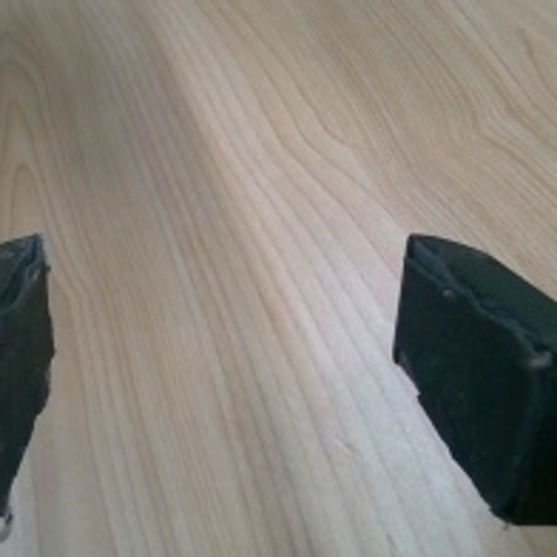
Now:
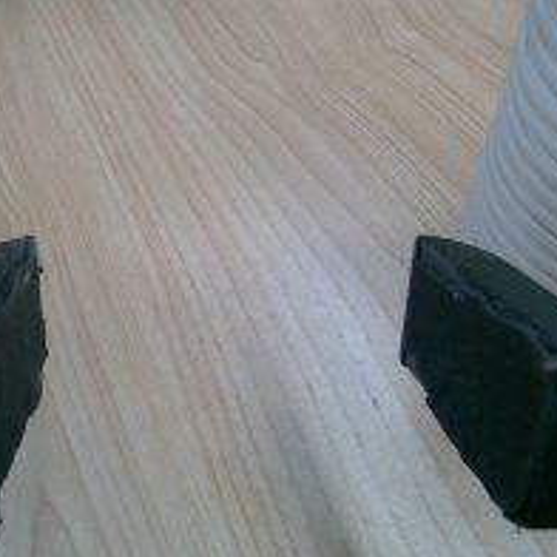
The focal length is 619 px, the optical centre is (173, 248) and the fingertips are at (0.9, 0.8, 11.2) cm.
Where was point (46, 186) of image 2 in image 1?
[111, 265]
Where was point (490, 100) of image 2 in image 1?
out of view
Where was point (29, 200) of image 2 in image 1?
[92, 280]
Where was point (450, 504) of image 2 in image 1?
out of view
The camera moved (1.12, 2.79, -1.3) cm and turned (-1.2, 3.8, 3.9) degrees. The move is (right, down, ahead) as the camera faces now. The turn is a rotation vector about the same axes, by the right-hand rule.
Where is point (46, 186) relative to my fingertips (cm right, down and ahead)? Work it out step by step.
Match in image 1: (111, 265)
Lens distortion: small
Without the rotation = (111, 265) rotated by (1.2, -3.8, -3.9) degrees = (70, 258)
Disparity in y = 258 - 186 = 72 px
Pixels from centre = 258 - 248 = 10 px
Depth = (focal length * move down - pixels from centre * move ahead) / disparity = (619 * 2.79 - 10 * (-1.3)) / 72 = (1727.01 - (-13)) / 72 = 1740.01 / 72 = 24.2 cm
Right of the camera = (x - centre x) * depth / focal length = (46 - 173) * 24.2 / 619 = -5.0 cm
Down from the camera = (y - centre y) * depth / focal length = (186 - 248) * 24.2 / 619 = -2.4 cm
From the fingertips = (right, down, depth) - fingertips = (-5.0, -2.4, 24.2) - (0.9, 0.8, 11.2) = (-5.9, -3.2, 13.0) cm
Is that point where the fingertips would close? no
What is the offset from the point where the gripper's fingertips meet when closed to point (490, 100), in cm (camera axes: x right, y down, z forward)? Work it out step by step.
Match in image 1: out of view, so can't triangulate
Depth ~ 22.3 cm
Right of the camera = (x - centre x) * depth / focal length = (490 - 173) * 22.3 / 619 = 11.4 cm
Down from the camera = (y - centre y) * depth / focal length = (100 - 248) * 22.3 / 619 = -5.3 cm
From the fingertips = (right, down, depth) - fingertips = (11.4, -5.3, 22.3) - (0.9, 0.8, 11.2) = (10.5, -6.1, 11.1) cm
Is that point where the fingertips would close? no
